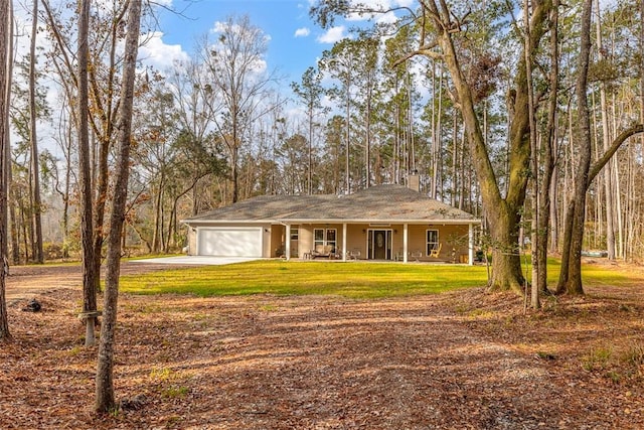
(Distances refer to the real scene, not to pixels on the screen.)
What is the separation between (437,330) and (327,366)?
7.59 feet

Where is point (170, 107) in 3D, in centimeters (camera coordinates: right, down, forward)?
(-1142, -812, 3069)

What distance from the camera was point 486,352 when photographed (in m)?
5.09

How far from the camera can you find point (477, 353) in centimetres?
507

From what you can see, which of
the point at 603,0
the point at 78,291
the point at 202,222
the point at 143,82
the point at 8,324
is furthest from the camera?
the point at 202,222

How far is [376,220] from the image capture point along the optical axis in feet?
64.2

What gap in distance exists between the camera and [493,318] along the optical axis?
6961 millimetres

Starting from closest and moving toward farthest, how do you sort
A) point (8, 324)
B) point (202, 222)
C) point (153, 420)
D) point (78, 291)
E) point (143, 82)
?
point (153, 420)
point (8, 324)
point (143, 82)
point (78, 291)
point (202, 222)

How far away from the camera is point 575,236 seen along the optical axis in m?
7.70

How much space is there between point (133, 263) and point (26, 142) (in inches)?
520

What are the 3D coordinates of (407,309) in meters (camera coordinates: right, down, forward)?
(1.66, 1.85, 7.97)

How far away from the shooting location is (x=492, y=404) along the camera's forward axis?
3.67 m

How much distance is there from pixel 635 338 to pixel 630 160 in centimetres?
2307

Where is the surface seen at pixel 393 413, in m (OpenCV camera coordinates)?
(0.61, 1.67, 3.43)

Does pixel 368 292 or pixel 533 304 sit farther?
pixel 368 292

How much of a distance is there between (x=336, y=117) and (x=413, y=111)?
23.5 feet

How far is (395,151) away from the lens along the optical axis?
32594mm

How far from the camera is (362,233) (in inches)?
848

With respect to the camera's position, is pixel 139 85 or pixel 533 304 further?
pixel 139 85

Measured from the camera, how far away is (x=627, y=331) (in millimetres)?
5844

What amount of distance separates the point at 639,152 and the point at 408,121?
14625mm

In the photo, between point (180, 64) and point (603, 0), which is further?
point (180, 64)

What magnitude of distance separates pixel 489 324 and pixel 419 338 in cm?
161
